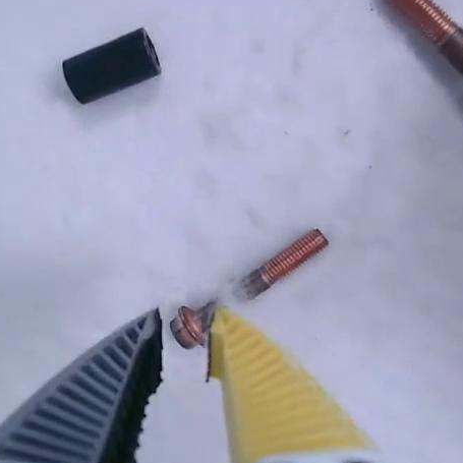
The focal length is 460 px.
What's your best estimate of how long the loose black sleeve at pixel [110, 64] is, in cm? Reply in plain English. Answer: The longest side of the loose black sleeve at pixel [110, 64] is approximately 3.3 centimeters.
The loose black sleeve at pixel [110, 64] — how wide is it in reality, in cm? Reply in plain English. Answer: The real-world width of the loose black sleeve at pixel [110, 64] is close to 1.7 centimeters.
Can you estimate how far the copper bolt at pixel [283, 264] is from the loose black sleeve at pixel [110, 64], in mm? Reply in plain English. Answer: Measured point to point, the loose black sleeve at pixel [110, 64] and the copper bolt at pixel [283, 264] are 97 millimeters apart.
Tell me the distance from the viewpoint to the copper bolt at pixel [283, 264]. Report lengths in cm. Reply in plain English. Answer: The copper bolt at pixel [283, 264] appears at a camera distance of 17.9 centimeters.
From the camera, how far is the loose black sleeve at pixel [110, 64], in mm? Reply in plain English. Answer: The loose black sleeve at pixel [110, 64] sits 160 millimeters from the camera.
